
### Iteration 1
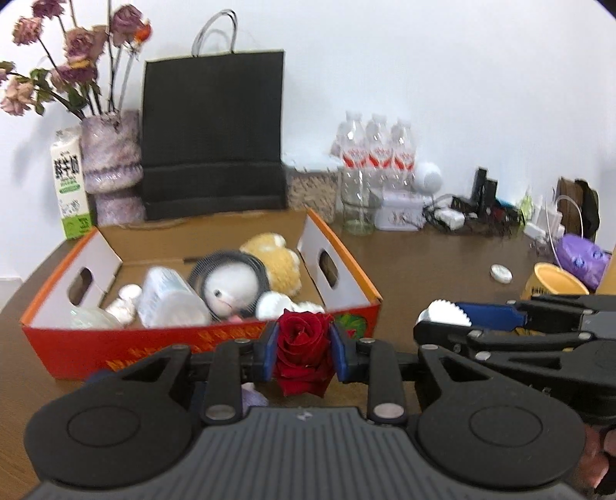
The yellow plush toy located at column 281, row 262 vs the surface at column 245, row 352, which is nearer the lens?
surface at column 245, row 352
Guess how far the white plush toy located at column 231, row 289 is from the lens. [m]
0.291
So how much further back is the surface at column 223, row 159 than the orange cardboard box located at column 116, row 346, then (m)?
0.284

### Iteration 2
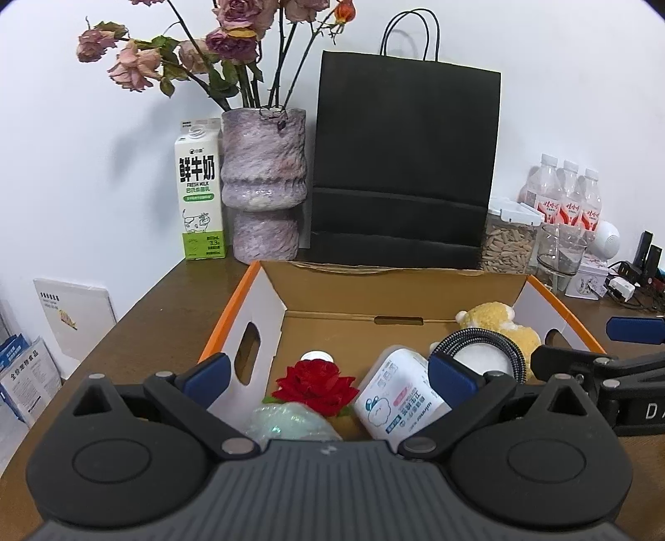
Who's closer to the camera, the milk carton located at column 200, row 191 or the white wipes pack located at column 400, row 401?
white wipes pack
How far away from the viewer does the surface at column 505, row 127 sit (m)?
0.447
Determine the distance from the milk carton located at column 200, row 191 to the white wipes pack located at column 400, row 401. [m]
0.428
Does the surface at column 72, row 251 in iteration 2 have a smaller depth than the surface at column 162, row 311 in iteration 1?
no
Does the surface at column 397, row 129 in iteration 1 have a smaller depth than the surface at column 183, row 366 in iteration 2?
no

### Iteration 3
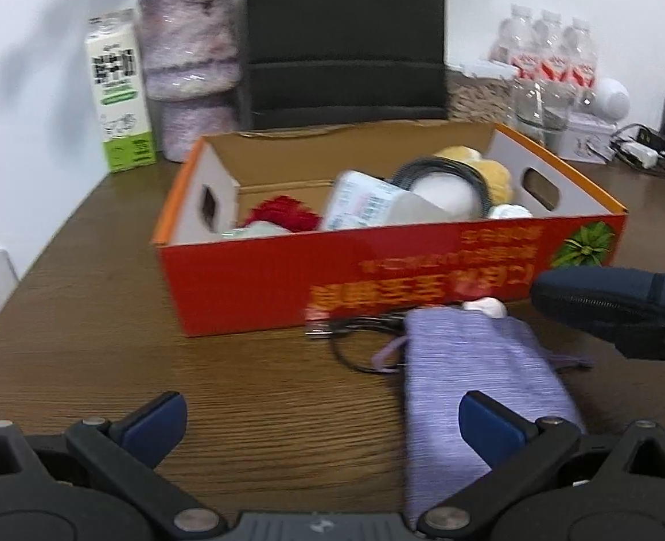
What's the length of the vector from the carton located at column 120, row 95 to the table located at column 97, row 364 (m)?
0.422
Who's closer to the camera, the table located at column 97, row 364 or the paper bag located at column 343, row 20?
table

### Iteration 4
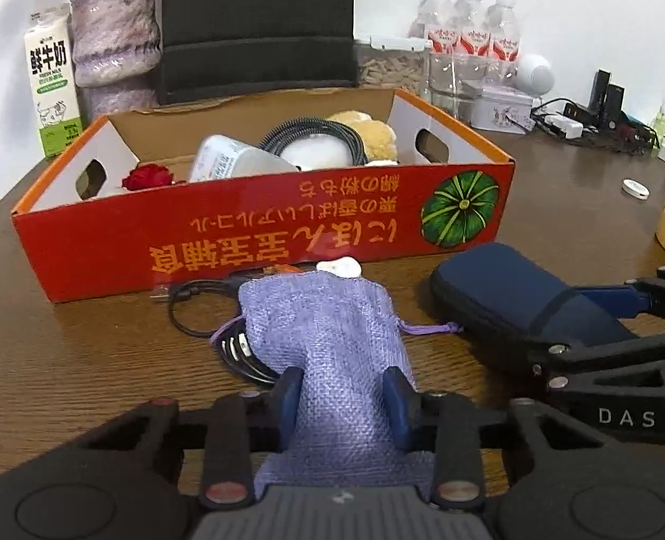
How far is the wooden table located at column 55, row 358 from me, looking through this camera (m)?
0.191
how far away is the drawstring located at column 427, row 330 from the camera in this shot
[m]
0.214
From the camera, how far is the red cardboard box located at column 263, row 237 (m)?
0.234
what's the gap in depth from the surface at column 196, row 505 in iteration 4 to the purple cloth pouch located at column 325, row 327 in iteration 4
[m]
0.103
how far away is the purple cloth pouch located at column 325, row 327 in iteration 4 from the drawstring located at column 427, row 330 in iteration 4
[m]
0.078
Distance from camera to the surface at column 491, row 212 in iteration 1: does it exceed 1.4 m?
no
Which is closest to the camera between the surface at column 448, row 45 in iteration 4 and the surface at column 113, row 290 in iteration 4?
surface at column 113, row 290 in iteration 4
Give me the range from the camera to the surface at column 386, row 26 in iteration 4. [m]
0.564
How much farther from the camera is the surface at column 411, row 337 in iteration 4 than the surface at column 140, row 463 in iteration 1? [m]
0.176
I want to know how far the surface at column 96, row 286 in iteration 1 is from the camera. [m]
0.296
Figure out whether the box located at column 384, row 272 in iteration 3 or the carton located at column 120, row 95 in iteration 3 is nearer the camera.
box
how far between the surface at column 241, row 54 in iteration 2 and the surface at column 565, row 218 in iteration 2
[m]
0.590
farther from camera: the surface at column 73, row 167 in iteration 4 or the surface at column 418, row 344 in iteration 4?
surface at column 73, row 167 in iteration 4
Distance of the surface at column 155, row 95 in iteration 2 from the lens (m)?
0.468
